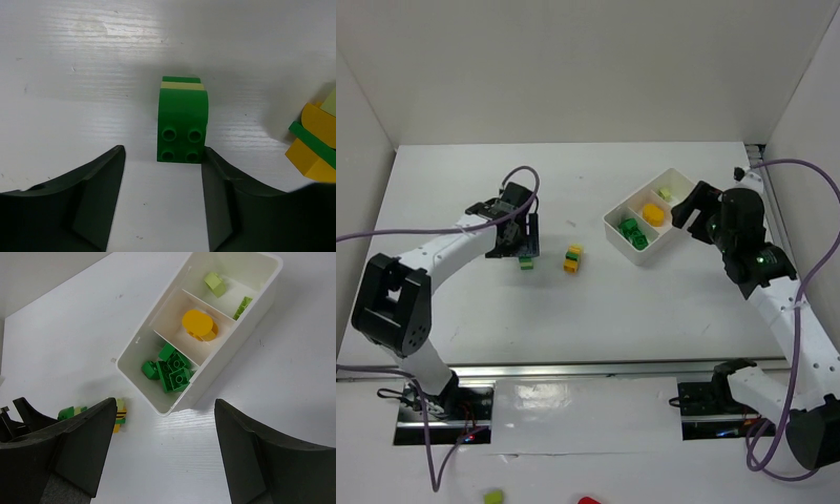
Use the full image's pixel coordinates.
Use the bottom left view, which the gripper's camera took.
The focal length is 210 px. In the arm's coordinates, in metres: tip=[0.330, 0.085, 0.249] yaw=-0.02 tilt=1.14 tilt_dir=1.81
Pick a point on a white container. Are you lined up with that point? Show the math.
White container: at (231, 346)
Going straight down, the gripper lands at: (236, 412)
Gap right in the picture ≈ 0.010 m (measured in the arm's xy plane; from this camera angle, the point appears left of the landing spot)
Gap up in the picture ≈ 0.098 m
Picture right, in the arm's axes = (cos(yaw), sin(yaw)) = (cos(-0.02), sin(-0.02)) = (1.000, -0.020)
Picture up, in the arm's axes = (-sin(yaw), cos(yaw)) = (0.020, 1.000)
Move = gap right · picture right + gap up · picture up = 0.010 · (1.000, -0.020) + 0.098 · (0.020, 1.000) = (0.012, 0.098) m
Target = tip + move = (0.330, 0.085) + (0.012, 0.098) = (0.342, 0.183) m
Length of the move = √(0.012² + 0.098²) = 0.099 m
Lined up (within 0.02 m)? 0.099 ≥ 0.02, so no
